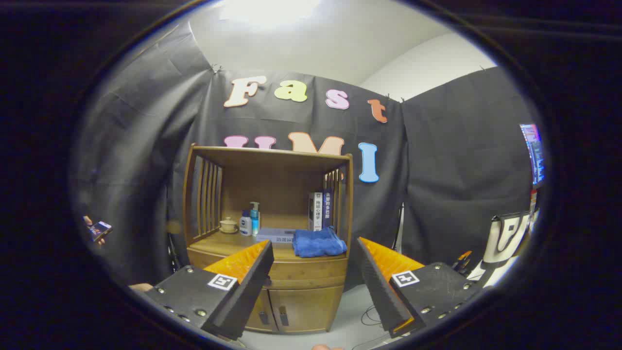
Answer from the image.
**Question:** Need depth of the wooden cabinet at pixel (291, 287) from the camera. In millimetres, please. Answer in JSON.
**Answer:** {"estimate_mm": 411}

**Question:** distance from camera to the spot at (443, 234) in millimetres? Answer in JSON.
**Answer:** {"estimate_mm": 755}

**Question:** How far away from the viewer does the spot at (229, 201) sit in millimetres? Answer in JSON.
**Answer:** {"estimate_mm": 745}

**Question:** Report the point-to-point distance between the spot at (278, 214) and the wooden cabinet at pixel (291, 287). In millimetres, please. Answer in JSON.
**Answer:** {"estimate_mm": 448}

**Question:** what is distance of the spot at (440, 232) to the camera
In millimetres, please. Answer in JSON.
**Answer:** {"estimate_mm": 789}

